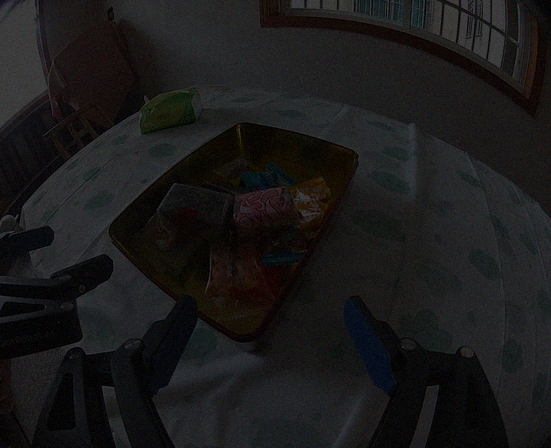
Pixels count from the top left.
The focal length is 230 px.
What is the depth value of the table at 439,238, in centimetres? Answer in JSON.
{"result_cm": 22.5}
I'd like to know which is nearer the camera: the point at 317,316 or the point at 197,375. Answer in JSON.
{"result": "point at 197,375"}
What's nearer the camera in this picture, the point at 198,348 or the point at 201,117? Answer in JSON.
{"result": "point at 198,348"}
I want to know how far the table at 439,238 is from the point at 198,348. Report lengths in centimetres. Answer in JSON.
{"result_cm": 28.7}
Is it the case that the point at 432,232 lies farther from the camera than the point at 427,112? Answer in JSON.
{"result": false}
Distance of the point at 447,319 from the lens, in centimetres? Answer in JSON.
{"result_cm": 16.1}
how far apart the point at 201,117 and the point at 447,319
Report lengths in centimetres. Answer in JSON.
{"result_cm": 55.1}
